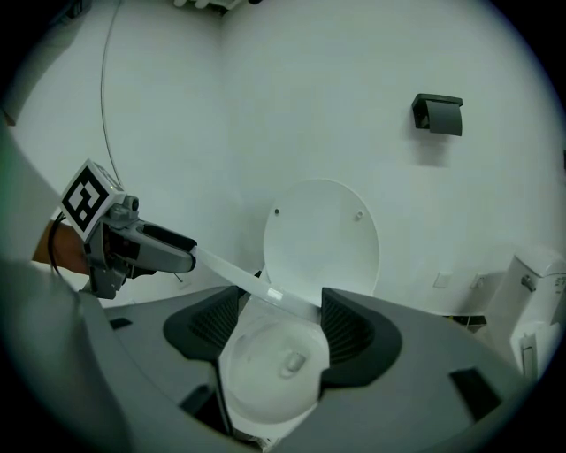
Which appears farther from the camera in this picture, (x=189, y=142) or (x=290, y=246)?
(x=189, y=142)

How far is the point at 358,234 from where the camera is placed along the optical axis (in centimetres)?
30.3

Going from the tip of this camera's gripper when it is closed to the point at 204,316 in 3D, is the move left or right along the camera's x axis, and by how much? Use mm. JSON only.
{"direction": "left", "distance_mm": 30}

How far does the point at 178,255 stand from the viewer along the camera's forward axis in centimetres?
12.0

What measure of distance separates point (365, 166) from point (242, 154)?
0.729 metres

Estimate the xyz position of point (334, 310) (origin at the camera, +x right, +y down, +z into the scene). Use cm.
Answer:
(3.0, 5.0, 6.7)

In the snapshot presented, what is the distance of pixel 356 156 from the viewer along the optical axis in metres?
0.476

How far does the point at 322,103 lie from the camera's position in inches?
18.08

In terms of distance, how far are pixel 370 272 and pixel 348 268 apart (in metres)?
0.059

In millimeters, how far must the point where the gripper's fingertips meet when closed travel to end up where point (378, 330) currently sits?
84

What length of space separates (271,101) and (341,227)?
0.746 meters

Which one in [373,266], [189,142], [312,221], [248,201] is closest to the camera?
[373,266]

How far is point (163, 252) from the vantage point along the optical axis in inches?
4.27

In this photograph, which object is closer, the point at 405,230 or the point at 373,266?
the point at 373,266

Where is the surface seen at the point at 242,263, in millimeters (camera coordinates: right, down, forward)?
(-319, 316, 1016)

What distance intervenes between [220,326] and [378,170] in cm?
63.2

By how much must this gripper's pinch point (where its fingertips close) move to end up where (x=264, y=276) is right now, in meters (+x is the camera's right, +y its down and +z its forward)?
(-0.063, 0.154, 0.392)

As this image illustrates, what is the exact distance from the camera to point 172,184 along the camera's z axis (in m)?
0.578

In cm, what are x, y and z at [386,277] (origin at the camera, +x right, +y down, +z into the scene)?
(53.1, 27.5, 55.3)

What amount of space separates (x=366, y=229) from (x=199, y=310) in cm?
33.9

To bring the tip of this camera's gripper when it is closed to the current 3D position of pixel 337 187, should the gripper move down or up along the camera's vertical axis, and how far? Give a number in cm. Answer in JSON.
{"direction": "up", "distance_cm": 14.6}

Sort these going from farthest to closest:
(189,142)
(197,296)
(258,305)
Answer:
(189,142), (258,305), (197,296)

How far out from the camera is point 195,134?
626 millimetres

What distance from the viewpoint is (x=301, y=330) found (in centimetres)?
40.4

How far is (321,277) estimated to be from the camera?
0.381m

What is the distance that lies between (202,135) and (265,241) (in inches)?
30.46

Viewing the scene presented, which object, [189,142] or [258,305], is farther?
[189,142]
